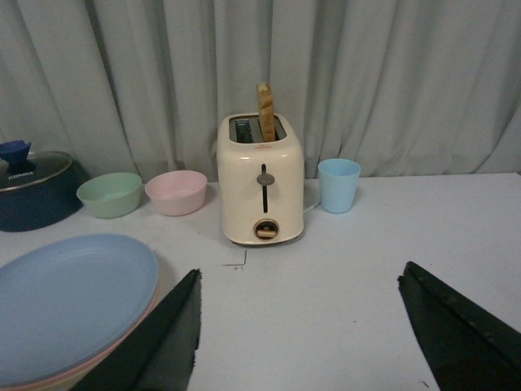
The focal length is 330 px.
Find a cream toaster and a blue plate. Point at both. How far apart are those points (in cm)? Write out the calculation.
Cream toaster: pixel (261, 174), depth: about 44.5 cm
Blue plate: pixel (75, 293), depth: about 43.8 cm
Offset in the image plane: about 30.1 cm
Depth offset = 44.5 - 43.8 = 0.7 cm
Straight-line distance = sqrt(offset in the image plane^2 + depth offset^2) = sqrt(30.1^2 + 0.7^2) = 30.1 cm
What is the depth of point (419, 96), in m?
0.611
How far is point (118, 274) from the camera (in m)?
0.467
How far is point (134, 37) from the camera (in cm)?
53.4
